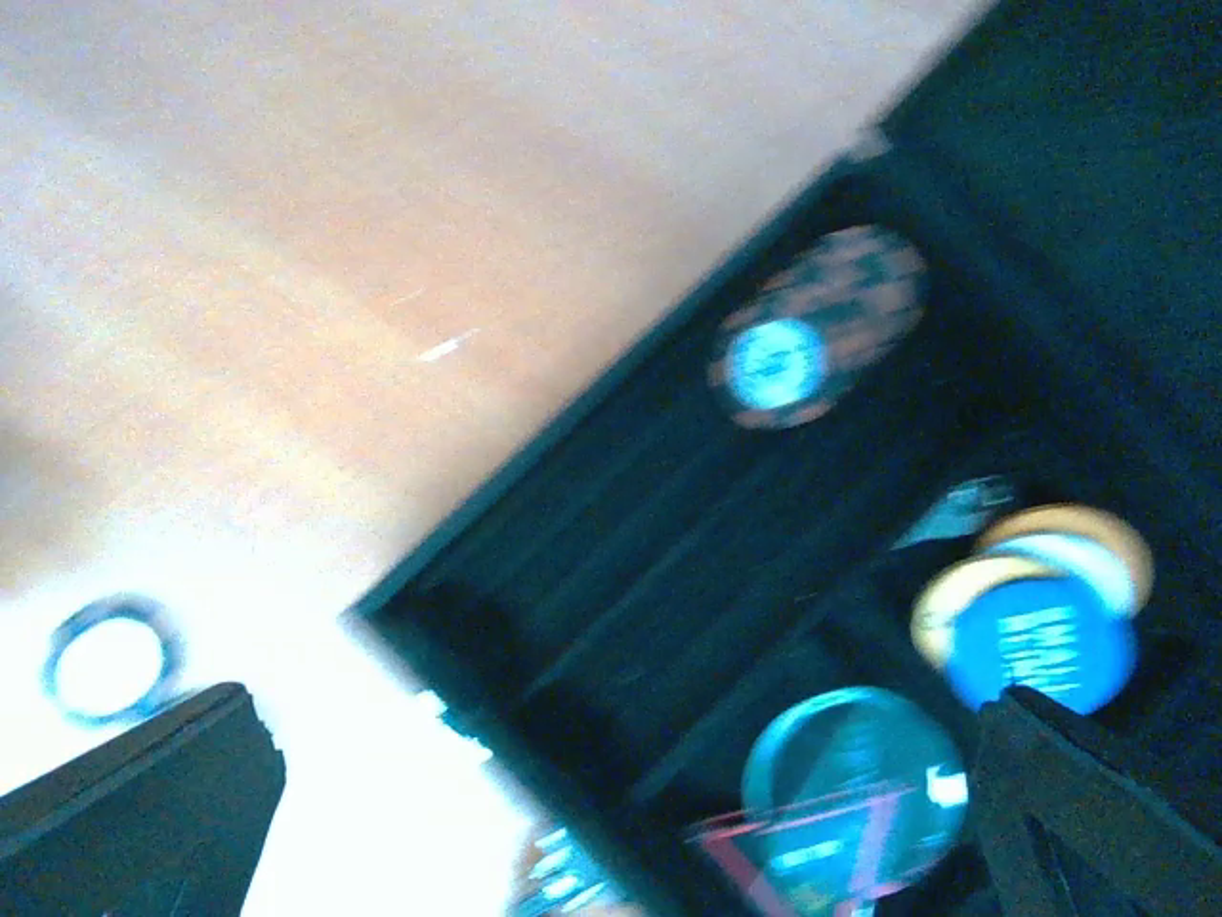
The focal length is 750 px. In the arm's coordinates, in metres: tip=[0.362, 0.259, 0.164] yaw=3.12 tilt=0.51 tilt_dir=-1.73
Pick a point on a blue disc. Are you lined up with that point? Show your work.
Blue disc: at (1045, 635)
Where the gripper would land: (588, 587)
Error right in the image ≈ 0.142 m
Error up in the image ≈ -0.014 m
Image right, in the arm's axes = (cos(yaw), sin(yaw)) = (cos(3.12), sin(3.12)) = (-1.000, 0.022)
Image up, in the arm's axes = (-sin(yaw), cos(yaw)) = (-0.022, -1.000)
Move = error right · image right + error up · image up = 0.142 · (-1.000, 0.022) + (-0.014) · (-0.022, -1.000) = (-0.142, 0.017) m
Target = tip + move = (0.362, 0.259) + (-0.142, 0.017) = (0.220, 0.276) m
Length of the move = √((-0.142)² + 0.017²) = 0.143 m
Lined up (within 0.02 m)? 0.143 ≥ 0.02, so no
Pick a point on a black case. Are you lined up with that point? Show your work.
Black case: at (669, 574)
Where the gripper would land: (588, 587)
Error right in the image ≈ 0.026 m
Error up in the image ≈ 0.005 m
Image right, in the arm's axes = (cos(yaw), sin(yaw)) = (cos(3.12), sin(3.12)) = (-1.000, 0.022)
Image up, in the arm's axes = (-sin(yaw), cos(yaw)) = (-0.022, -1.000)
Move = error right · image right + error up · image up = 0.026 · (-1.000, 0.022) + 0.005 · (-0.022, -1.000) = (-0.026, -0.004) m
Target = tip + move = (0.362, 0.259) + (-0.026, -0.004) = (0.336, 0.255) m
Length of the move = √((-0.026)² + (-0.004)²) = 0.026 m
Lined up (within 0.02 m)? 0.026 ≥ 0.02, so no
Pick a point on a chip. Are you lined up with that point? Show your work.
Chip: at (833, 314)
Where the gripper would land: (588, 587)
Error right in the image ≈ 0.071 m
Error up in the image ≈ 0.083 m
Image right, in the arm's axes = (cos(yaw), sin(yaw)) = (cos(3.12), sin(3.12)) = (-1.000, 0.022)
Image up, in the arm's axes = (-sin(yaw), cos(yaw)) = (-0.022, -1.000)
Move = error right · image right + error up · image up = 0.071 · (-1.000, 0.022) + 0.083 · (-0.022, -1.000) = (-0.073, -0.081) m
Target = tip + move = (0.362, 0.259) + (-0.073, -0.081) = (0.289, 0.178) m
Length of the move = √((-0.073)² + (-0.081)²) = 0.109 m
Lined up (within 0.02 m)? 0.109 ≥ 0.02, so no
